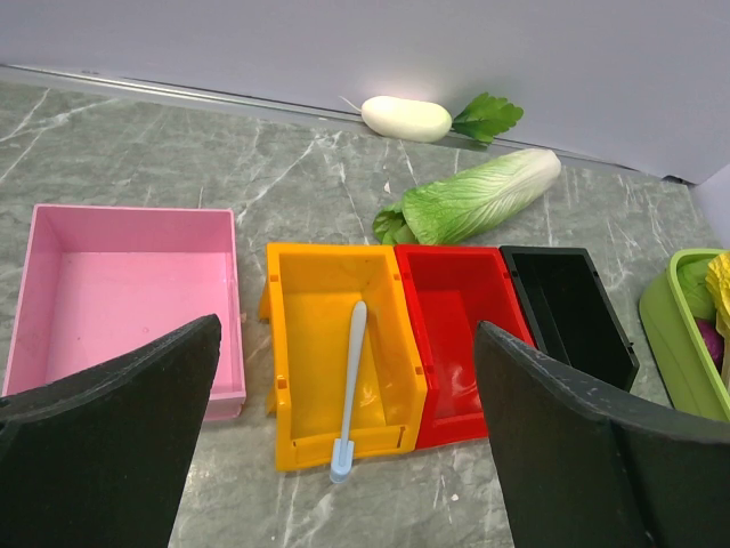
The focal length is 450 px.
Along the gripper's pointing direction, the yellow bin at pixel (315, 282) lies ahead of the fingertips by 0.19 metres.
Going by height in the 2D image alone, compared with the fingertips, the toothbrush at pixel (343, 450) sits lower.
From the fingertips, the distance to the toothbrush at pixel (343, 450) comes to 0.22 metres.
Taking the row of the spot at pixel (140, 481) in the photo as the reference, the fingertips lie above it.
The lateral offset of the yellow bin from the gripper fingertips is 0.04 metres left.
